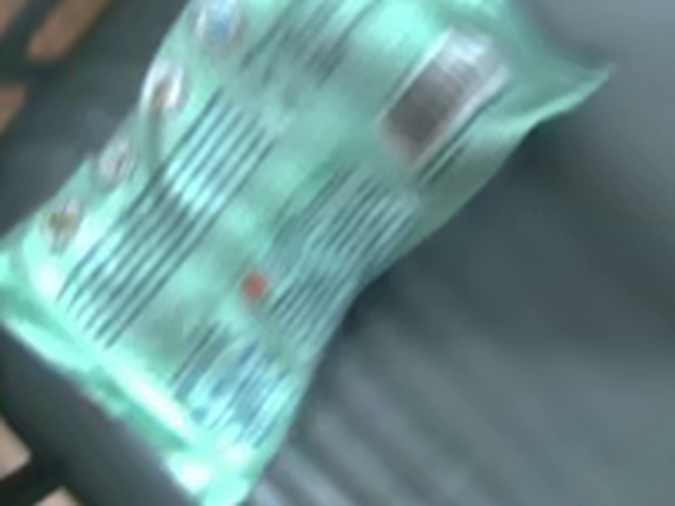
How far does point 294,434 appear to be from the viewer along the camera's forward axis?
0.27m

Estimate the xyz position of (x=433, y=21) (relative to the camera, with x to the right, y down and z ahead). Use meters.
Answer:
(0.021, -0.049, 0.227)

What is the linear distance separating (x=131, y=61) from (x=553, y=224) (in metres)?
0.10

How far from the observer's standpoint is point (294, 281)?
23.7 centimetres

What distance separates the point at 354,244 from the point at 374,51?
0.04 metres

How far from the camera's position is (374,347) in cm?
26.1

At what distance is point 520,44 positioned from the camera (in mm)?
231

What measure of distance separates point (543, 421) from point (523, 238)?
0.04m

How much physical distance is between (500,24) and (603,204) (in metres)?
0.05

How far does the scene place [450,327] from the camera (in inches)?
10.03

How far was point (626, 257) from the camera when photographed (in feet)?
0.79

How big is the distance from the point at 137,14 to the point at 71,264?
5.9 centimetres

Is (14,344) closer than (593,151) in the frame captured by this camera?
No

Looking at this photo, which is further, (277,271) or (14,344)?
(14,344)

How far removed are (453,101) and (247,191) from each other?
4.9 centimetres

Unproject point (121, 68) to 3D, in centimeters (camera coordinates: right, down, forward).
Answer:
(-4.9, -4.3, 25.9)

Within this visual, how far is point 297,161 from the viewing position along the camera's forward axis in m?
0.23

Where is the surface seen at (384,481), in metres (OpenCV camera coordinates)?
(0.012, 0.054, 0.266)

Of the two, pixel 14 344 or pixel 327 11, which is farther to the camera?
pixel 14 344

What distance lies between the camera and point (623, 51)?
0.23 metres

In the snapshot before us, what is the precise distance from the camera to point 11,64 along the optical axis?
0.25m
